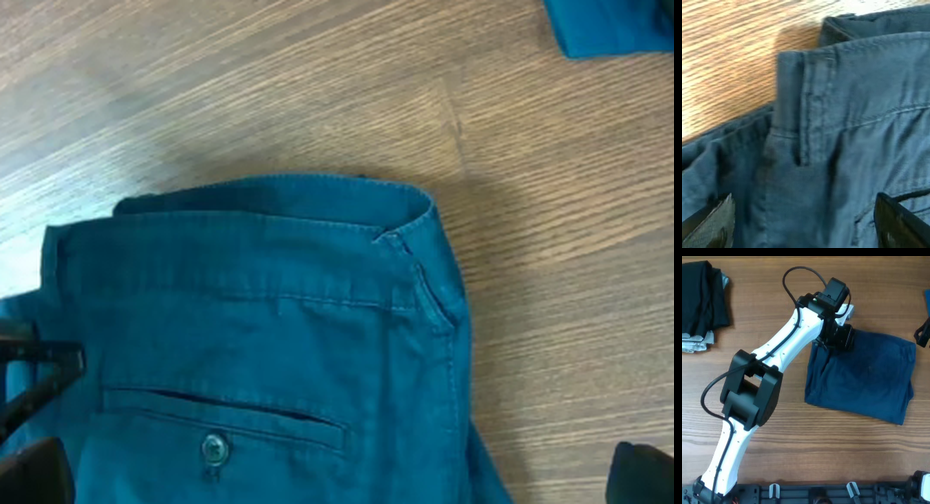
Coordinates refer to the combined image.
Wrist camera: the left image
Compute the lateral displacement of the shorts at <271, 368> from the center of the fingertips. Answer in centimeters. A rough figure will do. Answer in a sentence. I need to move sideways to line up with the shorts at <271, 368>, and the move is 4 cm left.
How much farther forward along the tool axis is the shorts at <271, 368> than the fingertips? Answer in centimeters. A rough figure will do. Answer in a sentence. The fingertips would come level with the shorts at <271, 368> after a forward move of 14 cm.
